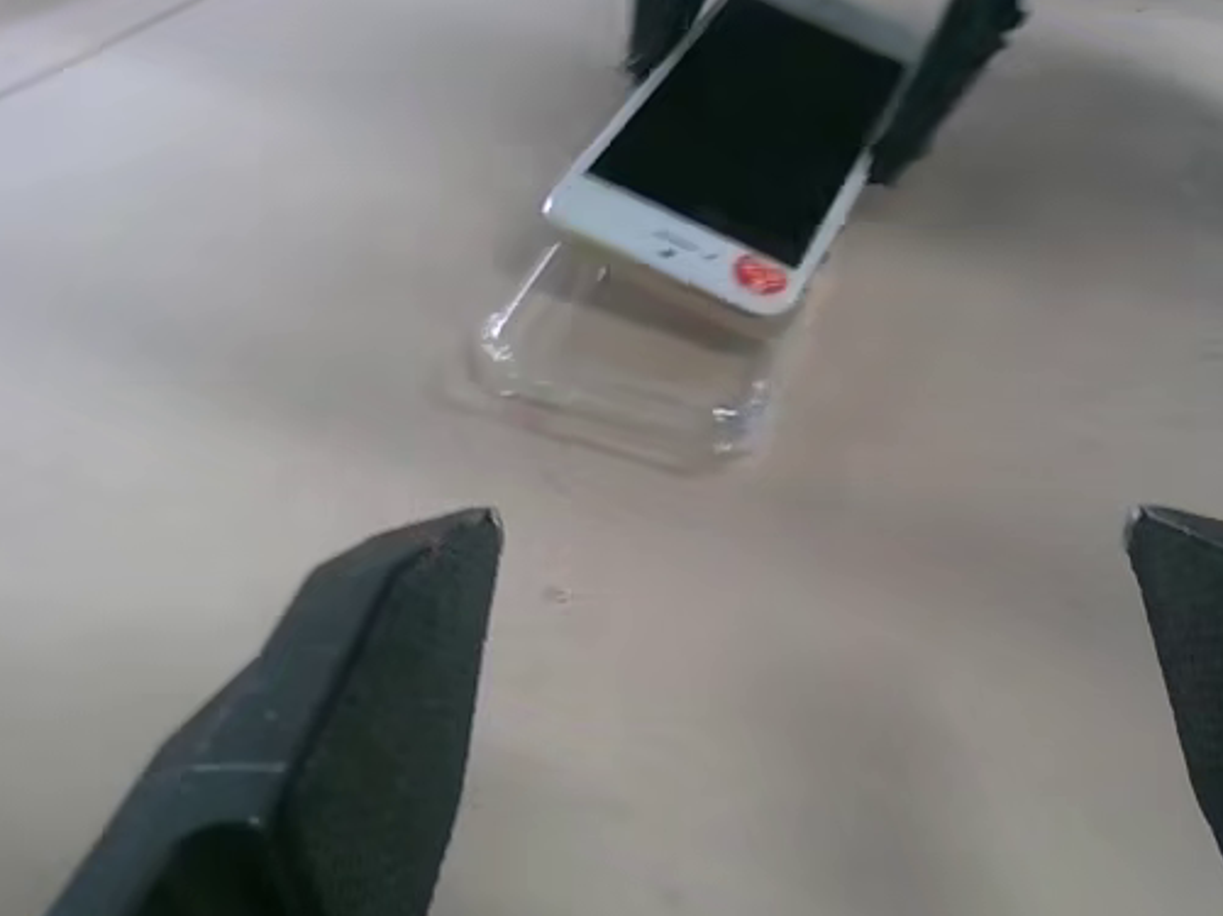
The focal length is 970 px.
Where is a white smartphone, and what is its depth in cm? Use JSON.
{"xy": [723, 179], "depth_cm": 20.5}
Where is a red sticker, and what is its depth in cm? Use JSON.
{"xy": [767, 279], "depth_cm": 19.2}
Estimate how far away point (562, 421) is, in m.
0.171
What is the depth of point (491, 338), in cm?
18.0
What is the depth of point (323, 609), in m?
0.070
